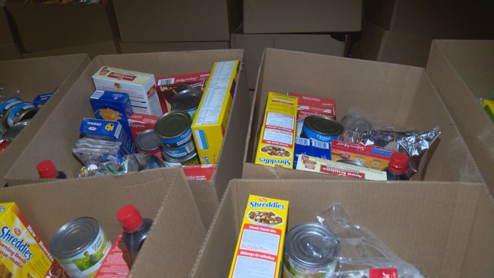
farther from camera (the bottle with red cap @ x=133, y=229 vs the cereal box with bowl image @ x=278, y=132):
The cereal box with bowl image
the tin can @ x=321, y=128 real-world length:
3.6 in
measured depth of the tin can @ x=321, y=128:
37.5 in
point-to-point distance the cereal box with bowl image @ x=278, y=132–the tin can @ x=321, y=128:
5.1 in
